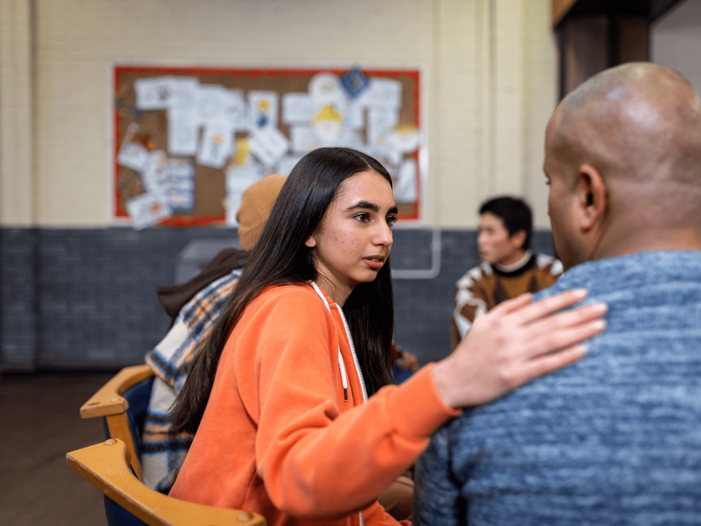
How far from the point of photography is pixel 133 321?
4348 millimetres

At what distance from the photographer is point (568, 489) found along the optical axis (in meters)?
0.53

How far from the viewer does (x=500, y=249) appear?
266cm

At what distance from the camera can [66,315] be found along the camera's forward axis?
4.36m

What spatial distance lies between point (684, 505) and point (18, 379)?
192 inches

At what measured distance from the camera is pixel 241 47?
4297mm

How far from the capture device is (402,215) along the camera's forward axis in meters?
4.36

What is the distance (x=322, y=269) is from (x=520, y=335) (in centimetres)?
55

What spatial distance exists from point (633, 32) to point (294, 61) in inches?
105

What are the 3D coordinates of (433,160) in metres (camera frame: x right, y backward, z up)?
(0.72, -4.34, 0.89)

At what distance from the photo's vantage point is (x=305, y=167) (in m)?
1.01

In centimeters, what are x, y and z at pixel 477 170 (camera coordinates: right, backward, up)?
(110, -435, 81)

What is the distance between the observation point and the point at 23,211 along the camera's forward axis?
13.9ft

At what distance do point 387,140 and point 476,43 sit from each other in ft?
3.66

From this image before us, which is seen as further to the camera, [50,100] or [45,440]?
[50,100]

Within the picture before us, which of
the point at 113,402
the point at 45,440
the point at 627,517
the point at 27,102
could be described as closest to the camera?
the point at 627,517

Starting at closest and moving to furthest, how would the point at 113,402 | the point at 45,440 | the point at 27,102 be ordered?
1. the point at 113,402
2. the point at 45,440
3. the point at 27,102

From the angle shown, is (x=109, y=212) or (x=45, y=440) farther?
(x=109, y=212)

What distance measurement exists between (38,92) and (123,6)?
40.6 inches

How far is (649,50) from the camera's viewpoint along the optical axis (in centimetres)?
373

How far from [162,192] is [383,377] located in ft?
11.8

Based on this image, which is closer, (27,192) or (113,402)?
(113,402)

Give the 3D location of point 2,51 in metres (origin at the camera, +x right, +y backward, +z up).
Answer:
(-2.88, -4.15, 1.75)
